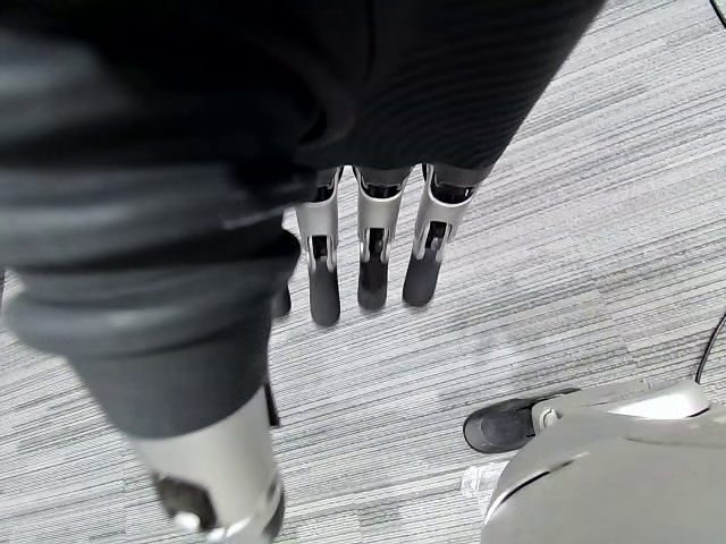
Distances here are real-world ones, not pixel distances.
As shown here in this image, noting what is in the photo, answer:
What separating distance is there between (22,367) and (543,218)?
1.259m

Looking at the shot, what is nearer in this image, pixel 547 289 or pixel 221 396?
pixel 221 396

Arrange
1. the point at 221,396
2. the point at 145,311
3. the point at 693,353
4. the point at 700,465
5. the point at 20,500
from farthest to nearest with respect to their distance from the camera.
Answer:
the point at 20,500 → the point at 693,353 → the point at 700,465 → the point at 221,396 → the point at 145,311

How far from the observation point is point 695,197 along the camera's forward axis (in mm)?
501

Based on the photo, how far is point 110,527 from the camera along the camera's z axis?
0.702 m

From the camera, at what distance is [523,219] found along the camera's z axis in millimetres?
563

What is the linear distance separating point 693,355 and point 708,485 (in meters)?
0.440

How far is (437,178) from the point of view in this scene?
10.2 centimetres

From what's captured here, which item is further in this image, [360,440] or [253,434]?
[360,440]

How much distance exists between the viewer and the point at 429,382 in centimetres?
56.3

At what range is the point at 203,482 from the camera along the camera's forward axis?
0.257 ft

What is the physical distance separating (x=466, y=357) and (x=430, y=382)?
72 mm

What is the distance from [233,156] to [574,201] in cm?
63.4

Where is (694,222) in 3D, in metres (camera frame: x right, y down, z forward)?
(0.506, -0.093, 0.497)

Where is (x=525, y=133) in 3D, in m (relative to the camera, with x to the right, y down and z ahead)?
(0.295, -0.259, 0.581)

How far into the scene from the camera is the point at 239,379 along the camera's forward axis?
7.2 cm

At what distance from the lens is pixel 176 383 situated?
0.064 meters

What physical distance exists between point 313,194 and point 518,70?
3.8 cm

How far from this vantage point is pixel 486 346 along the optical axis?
548 mm

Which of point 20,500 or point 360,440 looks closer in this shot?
point 360,440

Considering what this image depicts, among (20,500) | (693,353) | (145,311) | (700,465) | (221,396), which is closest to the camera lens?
(145,311)

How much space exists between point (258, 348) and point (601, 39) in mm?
792

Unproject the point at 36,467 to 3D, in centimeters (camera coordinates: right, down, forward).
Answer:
(-74.6, 43.2, 80.1)
